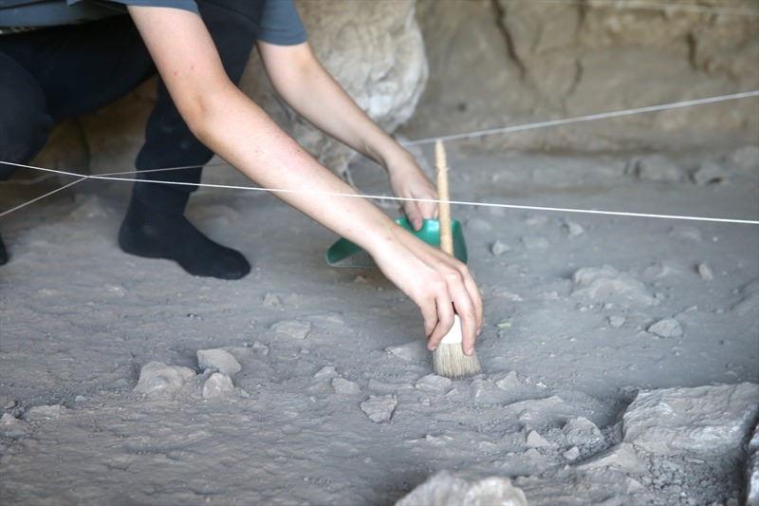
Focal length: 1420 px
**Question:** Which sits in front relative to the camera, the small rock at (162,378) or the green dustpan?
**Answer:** the small rock

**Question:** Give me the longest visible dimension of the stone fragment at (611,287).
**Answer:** 0.13 m

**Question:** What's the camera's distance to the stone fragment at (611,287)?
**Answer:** 2.19 m

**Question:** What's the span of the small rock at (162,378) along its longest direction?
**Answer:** 0.08 m

